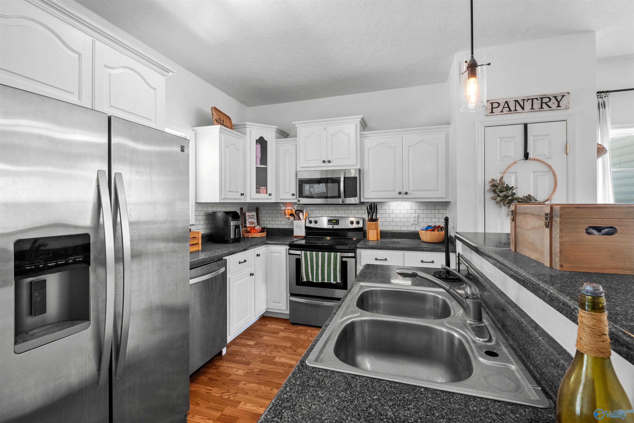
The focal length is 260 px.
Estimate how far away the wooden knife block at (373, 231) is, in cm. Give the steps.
Edge pixels: (372, 221), (373, 240)
Actual size ~ 22.9 cm
Size in the image = sqrt((373 - 372)**2 + (240 - 221)**2) = 19 px
Depth = focal length * actual size / size in the image = 260 * 22.9 / 19 = 313.4 cm
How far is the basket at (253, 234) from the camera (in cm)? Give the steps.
Edge pixels: (242, 233), (266, 233)
Actual size ~ 32.2 cm
Size in the image = 266 - 242 = 24 px
Depth = focal length * actual size / size in the image = 260 * 32.2 / 24 = 348.8 cm
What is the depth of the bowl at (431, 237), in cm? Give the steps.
Edge pixels: (419, 235), (444, 236)
Actual size ~ 28.3 cm
Size in the image = sqrt((444 - 419)**2 + (236 - 235)**2) = 25 px
Depth = focal length * actual size / size in the image = 260 * 28.3 / 25 = 294.3 cm
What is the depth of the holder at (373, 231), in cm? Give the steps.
Edge pixels: (373, 221), (373, 240)
Actual size ~ 23.0 cm
Size in the image = 240 - 221 = 19 px
Depth = focal length * actual size / size in the image = 260 * 23.0 / 19 = 314.7 cm
